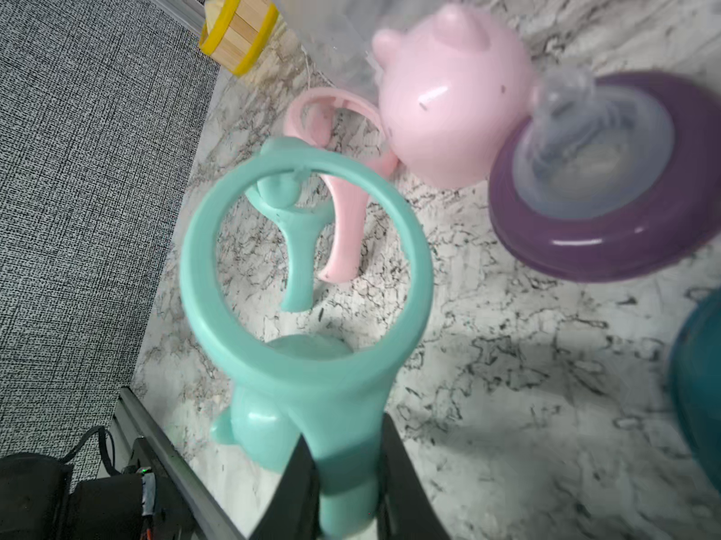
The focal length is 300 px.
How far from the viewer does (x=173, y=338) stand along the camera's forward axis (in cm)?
40.2

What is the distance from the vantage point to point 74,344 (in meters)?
0.504

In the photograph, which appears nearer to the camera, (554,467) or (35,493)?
(554,467)

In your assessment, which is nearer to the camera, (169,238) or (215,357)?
(215,357)

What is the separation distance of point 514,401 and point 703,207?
76 millimetres

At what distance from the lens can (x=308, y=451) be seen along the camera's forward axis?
0.248ft

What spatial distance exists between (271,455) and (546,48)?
0.215 metres

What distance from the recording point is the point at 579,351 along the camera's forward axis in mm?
105

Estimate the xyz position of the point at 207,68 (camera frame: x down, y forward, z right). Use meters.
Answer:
(-0.444, 0.689, -0.364)

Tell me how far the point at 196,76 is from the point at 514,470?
0.858 meters

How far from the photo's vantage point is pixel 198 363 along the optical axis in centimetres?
32.1

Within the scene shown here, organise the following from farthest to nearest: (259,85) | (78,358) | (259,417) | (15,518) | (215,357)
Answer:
1. (78,358)
2. (259,85)
3. (15,518)
4. (259,417)
5. (215,357)

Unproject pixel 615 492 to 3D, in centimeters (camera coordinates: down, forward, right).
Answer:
(6.0, 9.2, 7.4)

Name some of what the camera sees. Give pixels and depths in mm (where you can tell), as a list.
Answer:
- mint handle ring [196,281]
- pink dome cap [448,107]: 120 mm

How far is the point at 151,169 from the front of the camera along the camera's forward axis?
23.58 inches

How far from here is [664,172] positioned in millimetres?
86

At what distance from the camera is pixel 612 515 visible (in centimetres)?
9.2

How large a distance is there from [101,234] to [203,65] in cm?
42.9
